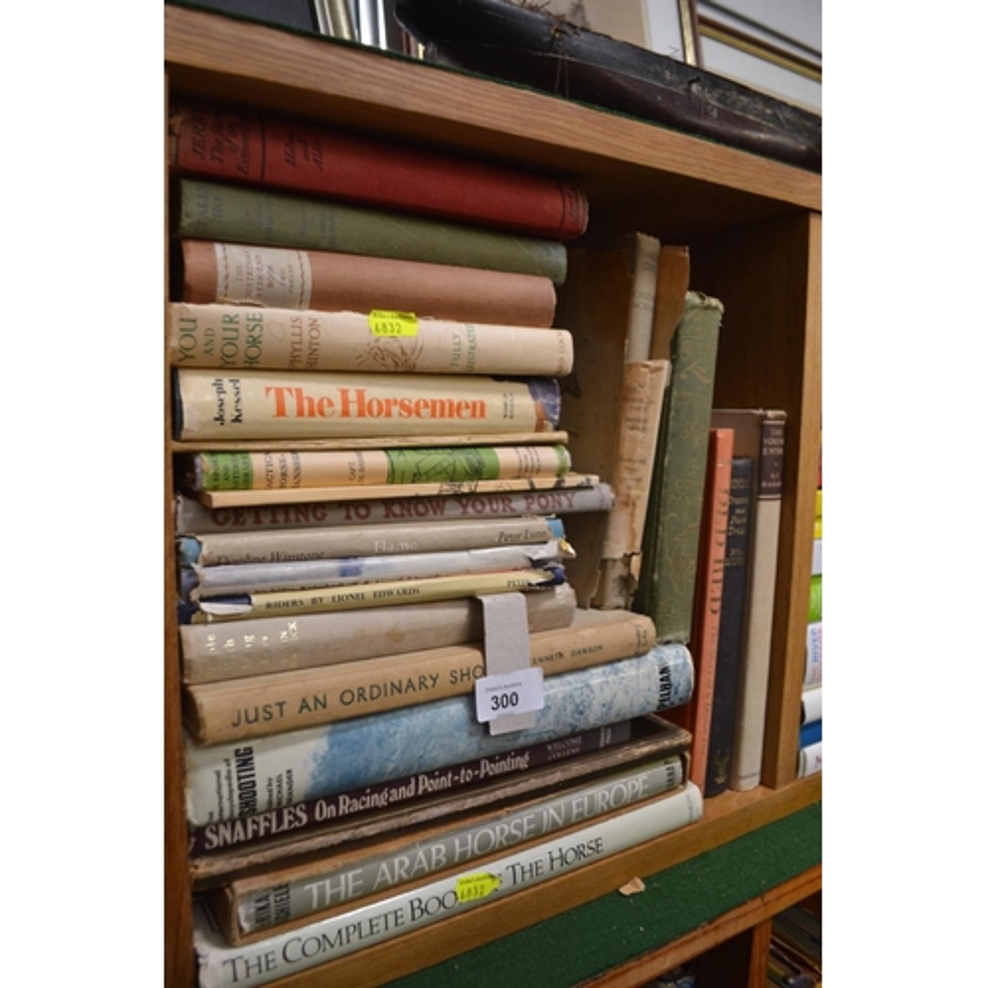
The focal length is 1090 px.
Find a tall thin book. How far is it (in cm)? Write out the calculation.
Location: (761, 579)
Opposite edges: (749, 785), (761, 410)
Size in pixels = sqrt((761 - 749)^2 + (785 - 410)^2) = 375 px
Physical size ≈ 23.3 cm
Depth = focal length * physical size / size in pixels = 1090 * 23.3 / 375 = 67.7 cm
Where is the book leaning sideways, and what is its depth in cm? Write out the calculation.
Location: (356, 404)
Opposite edges: (178, 404), (558, 404)
Size in pixels = 558 - 178 = 380 px
Physical size ≈ 18.7 cm
Depth = focal length * physical size / size in pixels = 1090 * 18.7 / 380 = 53.6 cm
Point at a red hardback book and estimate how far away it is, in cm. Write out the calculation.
Location: (370, 172)
Opposite edges: (172, 129), (587, 216)
Size in pixels = sqrt((587 - 172)^2 + (216 - 129)^2) = 424 px
Physical size ≈ 20.5 cm
Depth = focal length * physical size / size in pixels = 1090 * 20.5 / 424 = 52.7 cm
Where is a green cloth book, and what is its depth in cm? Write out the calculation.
Location: (680, 475)
Opposite edges: (660, 641), (700, 297)
Size in pixels = sqrt((700 - 660)^2 + (641 - 297)^2) = 346 px
Physical size ≈ 20.3 cm
Depth = focal length * physical size / size in pixels = 1090 * 20.3 / 346 = 64.0 cm
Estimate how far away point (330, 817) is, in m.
0.529
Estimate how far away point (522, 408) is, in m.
0.584
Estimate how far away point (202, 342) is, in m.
0.497
